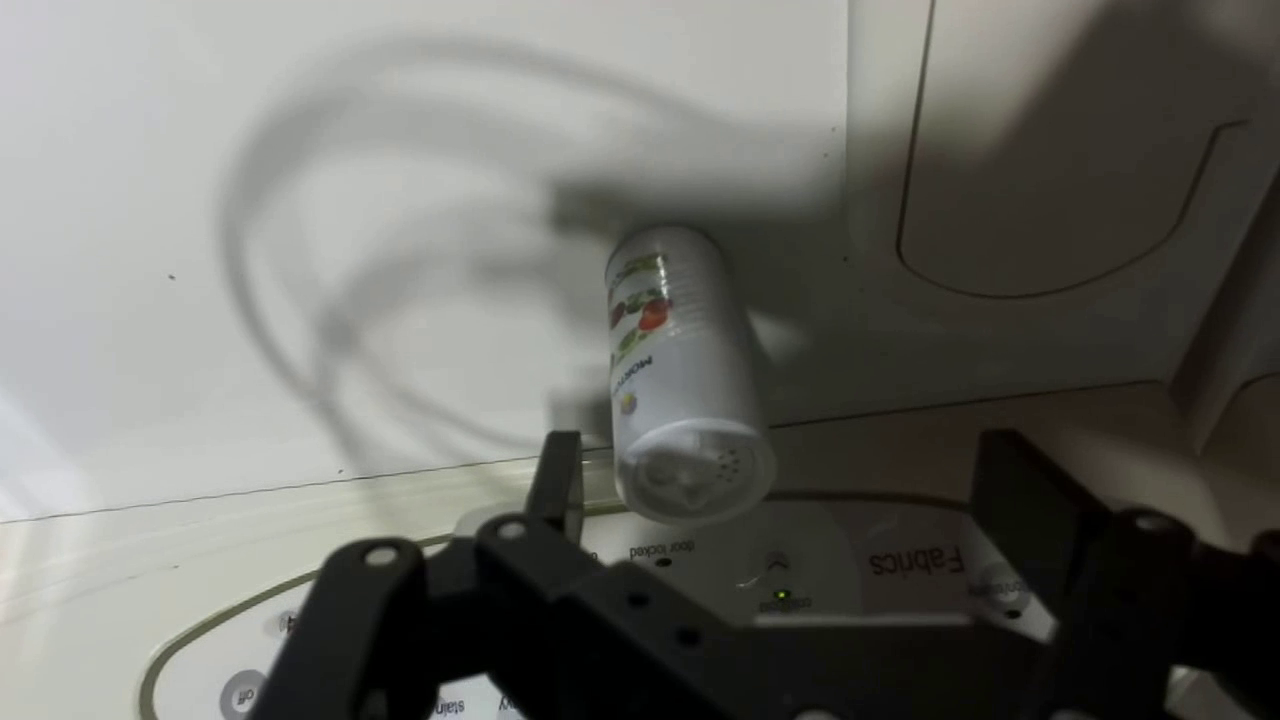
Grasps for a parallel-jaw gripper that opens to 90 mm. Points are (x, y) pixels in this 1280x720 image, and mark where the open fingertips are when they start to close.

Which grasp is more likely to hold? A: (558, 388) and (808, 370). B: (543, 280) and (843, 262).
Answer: A

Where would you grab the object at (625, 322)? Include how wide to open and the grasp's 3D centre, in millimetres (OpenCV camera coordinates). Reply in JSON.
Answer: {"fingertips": [[572, 407], [796, 378]], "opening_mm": 62, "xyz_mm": [11, 8, 203]}

